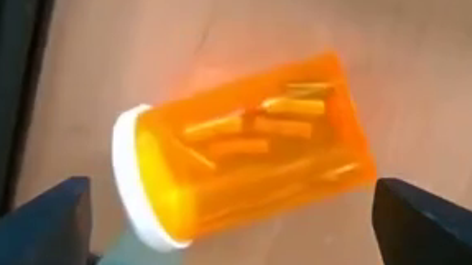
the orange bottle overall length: 0.076 m.
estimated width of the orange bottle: 0.045 m.
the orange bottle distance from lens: 0.173 m.
